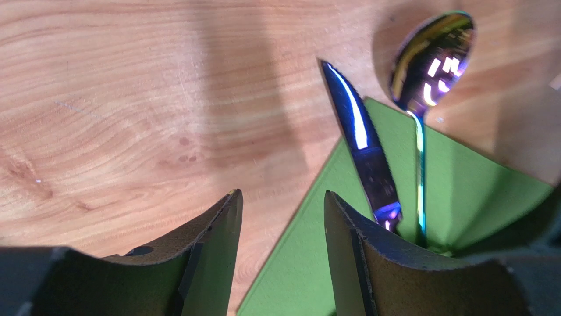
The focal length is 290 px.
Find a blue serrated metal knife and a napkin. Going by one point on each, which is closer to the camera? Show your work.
Blue serrated metal knife: at (359, 131), depth ≈ 16.0 cm
Napkin: at (482, 194), depth ≈ 19.4 cm
Depths: 16.0 < 19.4
Closer to the camera: blue serrated metal knife
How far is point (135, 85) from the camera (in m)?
0.140
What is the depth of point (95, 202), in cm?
17.1
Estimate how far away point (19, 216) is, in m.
0.172
